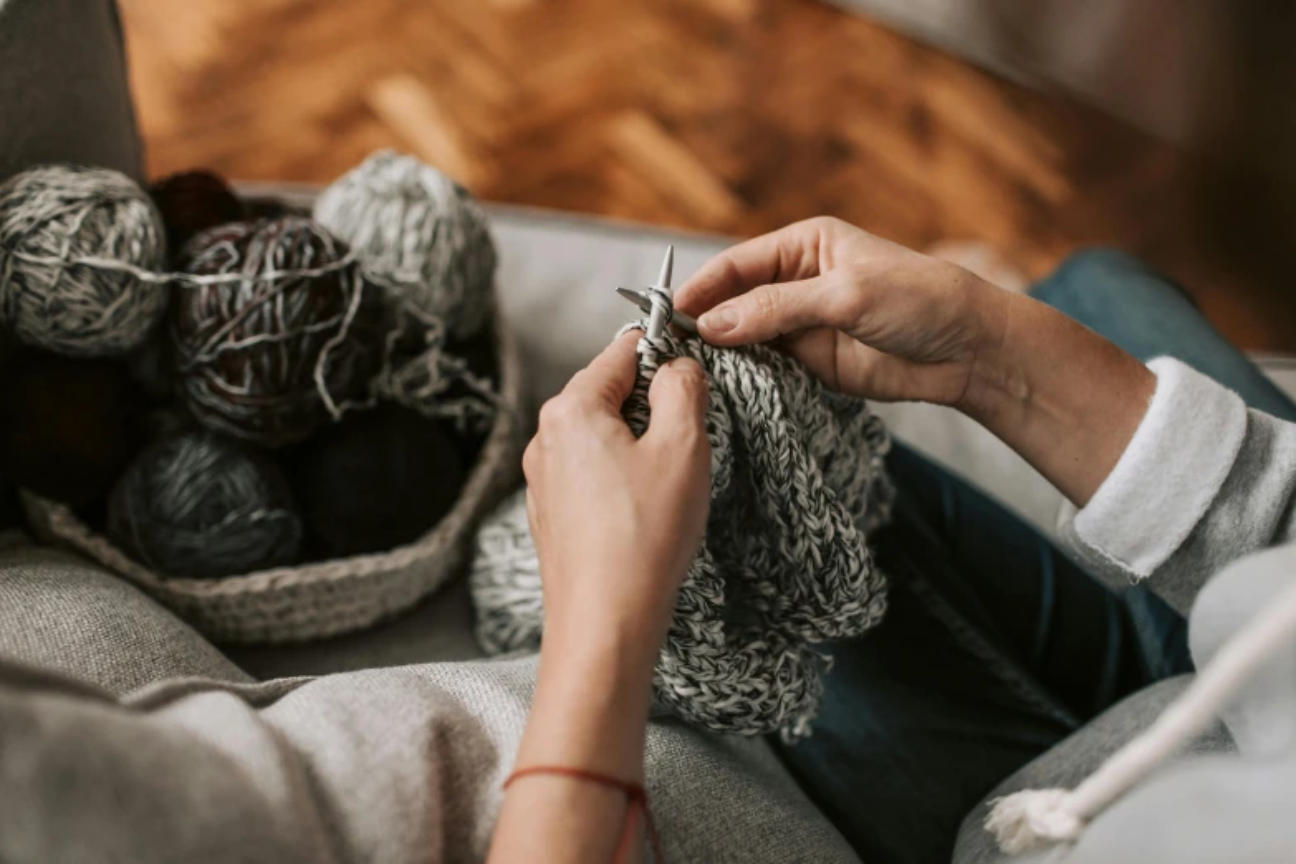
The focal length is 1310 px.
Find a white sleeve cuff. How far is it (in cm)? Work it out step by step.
Pixel: (1162, 472)
Edges: (1106, 561), (1219, 384)
Apparent size = √((1219 − 1106)² + (561 − 384)²) = 210 px
True size ≈ 9.8 cm
Distance from the camera = focal length × true size ÷ apparent size = 1310 × 9.8 ÷ 210 = 61.1 cm
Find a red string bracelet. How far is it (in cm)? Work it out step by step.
Pixel: (613, 783)
Edges: (532, 765), (661, 840)
Apparent size = √((661 − 532)² + (840 − 765)²) = 149 px
True size ≈ 5.6 cm
Distance from the camera = focal length × true size ÷ apparent size = 1310 × 5.6 ÷ 149 = 49.2 cm
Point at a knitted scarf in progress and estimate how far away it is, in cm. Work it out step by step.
Pixel: (745, 550)
Edges: (500, 652), (864, 404)
Apparent size = √((864 − 500)² + (652 − 404)²) = 440 px
True size ≈ 20.5 cm
Distance from the camera = focal length × true size ÷ apparent size = 1310 × 20.5 ÷ 440 = 61.0 cm
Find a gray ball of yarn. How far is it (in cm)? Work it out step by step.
Pixel: (204, 510)
Edges: (111, 497), (300, 523)
Apparent size = √((300 − 111)² + (523 − 497)²) = 191 px
True size ≈ 10.3 cm
Distance from the camera = focal length × true size ÷ apparent size = 1310 × 10.3 ÷ 191 = 70.6 cm
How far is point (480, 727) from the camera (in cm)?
53.6
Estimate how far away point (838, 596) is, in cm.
60.8
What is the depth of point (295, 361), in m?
0.706
